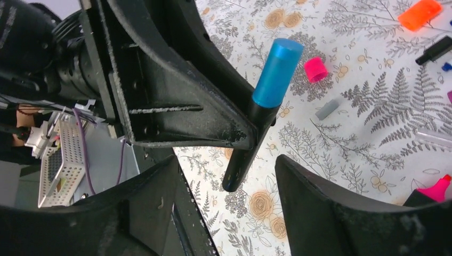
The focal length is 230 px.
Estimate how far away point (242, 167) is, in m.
0.15
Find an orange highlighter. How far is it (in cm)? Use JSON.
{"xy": [424, 10], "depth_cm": 26.1}
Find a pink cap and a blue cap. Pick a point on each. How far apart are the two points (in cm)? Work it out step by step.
Pink cap: pixel (316, 70), depth ≈ 32.3 cm
Blue cap: pixel (286, 50), depth ≈ 10.8 cm
Offset across the image ≈ 10.7 cm
Depth offset = 32.3 - 10.8 = 21.5 cm
Distance = sqrt(offset across the image^2 + depth offset^2) = sqrt(10.7^2 + 21.5^2) = 24.0 cm
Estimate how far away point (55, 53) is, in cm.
18.1
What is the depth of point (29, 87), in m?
0.18
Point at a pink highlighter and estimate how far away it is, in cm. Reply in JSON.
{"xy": [424, 197], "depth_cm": 21.3}
